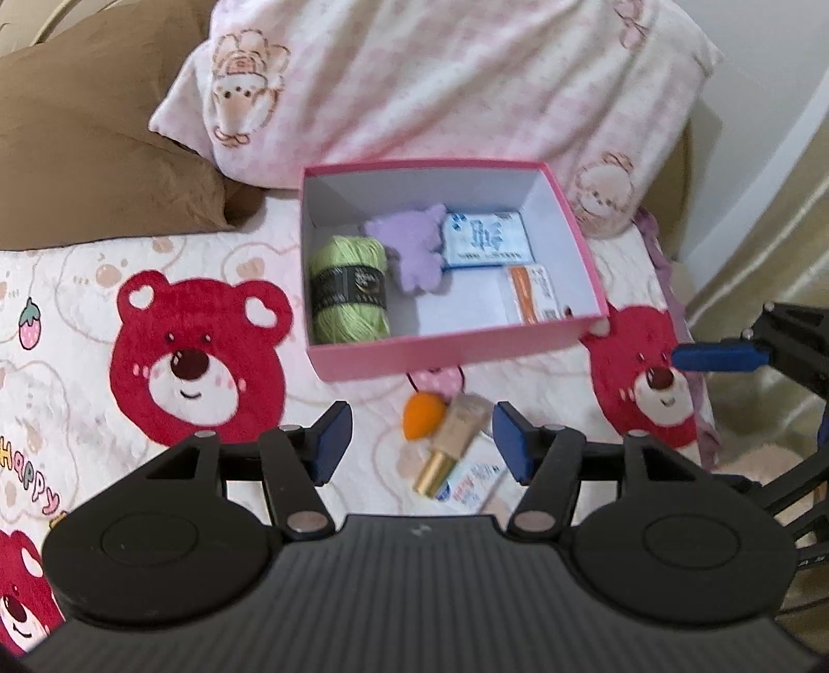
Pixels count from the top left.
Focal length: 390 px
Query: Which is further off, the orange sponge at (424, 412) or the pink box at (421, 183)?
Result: the pink box
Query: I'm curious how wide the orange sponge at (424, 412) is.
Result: 0.040 meters
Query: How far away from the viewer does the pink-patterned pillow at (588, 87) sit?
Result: 0.359 meters
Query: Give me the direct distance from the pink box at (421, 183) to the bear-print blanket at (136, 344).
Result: 0.387 meters
